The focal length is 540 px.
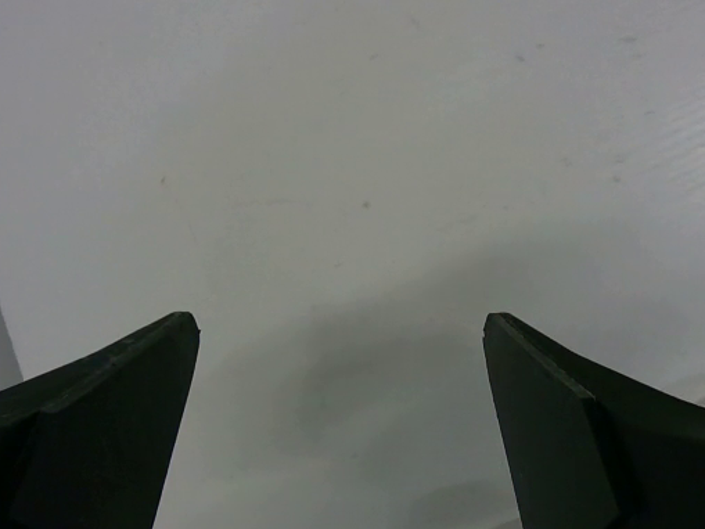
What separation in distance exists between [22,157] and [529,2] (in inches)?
12.43

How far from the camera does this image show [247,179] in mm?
262

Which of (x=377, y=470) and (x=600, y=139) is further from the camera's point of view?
(x=377, y=470)

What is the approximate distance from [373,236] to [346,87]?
0.219ft

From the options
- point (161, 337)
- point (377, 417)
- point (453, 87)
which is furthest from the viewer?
point (377, 417)

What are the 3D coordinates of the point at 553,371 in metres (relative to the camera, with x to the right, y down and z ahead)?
(0.036, 0.019, 0.096)

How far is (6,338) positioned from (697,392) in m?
0.485

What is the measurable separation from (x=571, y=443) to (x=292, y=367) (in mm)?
182

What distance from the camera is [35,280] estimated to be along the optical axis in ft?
1.125

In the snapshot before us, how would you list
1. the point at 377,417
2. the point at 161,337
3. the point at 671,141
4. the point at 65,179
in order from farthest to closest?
the point at 65,179
the point at 377,417
the point at 671,141
the point at 161,337

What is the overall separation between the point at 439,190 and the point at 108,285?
0.674ft

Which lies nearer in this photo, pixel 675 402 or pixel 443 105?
pixel 675 402

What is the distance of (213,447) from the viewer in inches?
11.14

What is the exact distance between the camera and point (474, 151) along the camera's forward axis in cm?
21.2

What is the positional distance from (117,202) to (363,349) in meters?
0.170

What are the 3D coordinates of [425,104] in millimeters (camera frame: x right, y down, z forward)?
(30, -67, 220)

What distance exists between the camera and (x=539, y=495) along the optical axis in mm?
104

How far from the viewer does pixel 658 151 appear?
0.182m

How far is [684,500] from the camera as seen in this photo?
0.057 meters

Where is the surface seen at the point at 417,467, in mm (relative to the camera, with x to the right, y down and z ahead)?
(28, 87, 231)

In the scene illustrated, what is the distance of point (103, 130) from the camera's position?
306 mm

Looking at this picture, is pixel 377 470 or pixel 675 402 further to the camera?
pixel 377 470

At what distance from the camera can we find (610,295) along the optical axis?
19.2 centimetres
